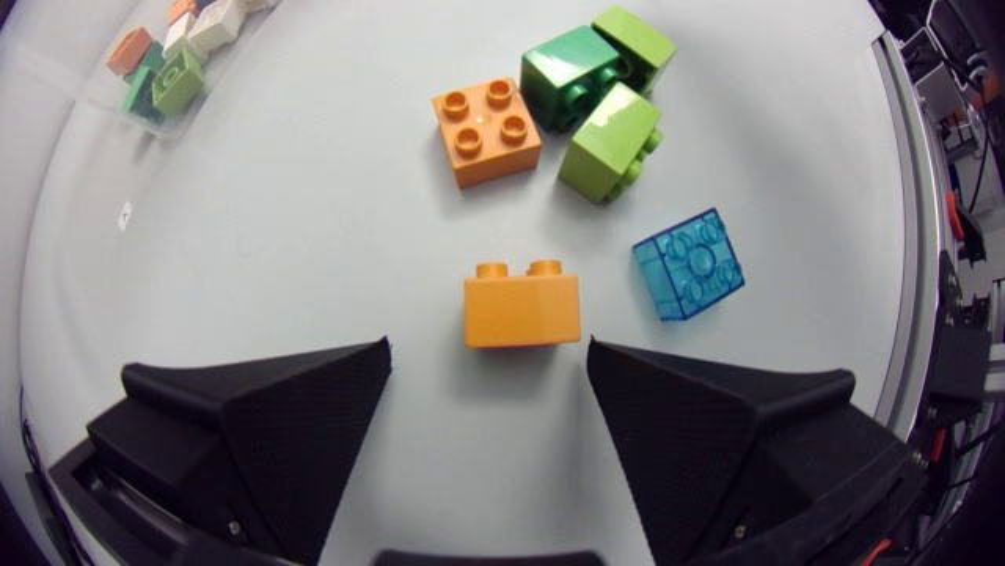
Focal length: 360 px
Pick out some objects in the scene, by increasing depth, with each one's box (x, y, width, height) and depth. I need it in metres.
1. orange toy brick: [463, 259, 118, 88], 0.095 m
2. light green toy brick: [559, 83, 104, 120], 0.101 m
3. dark green toy brick: [520, 27, 99, 105], 0.106 m
4. light green toy brick: [592, 6, 85, 90], 0.108 m
5. translucent blue toy brick: [633, 209, 111, 112], 0.108 m
6. orange toy brick: [432, 79, 108, 110], 0.117 m

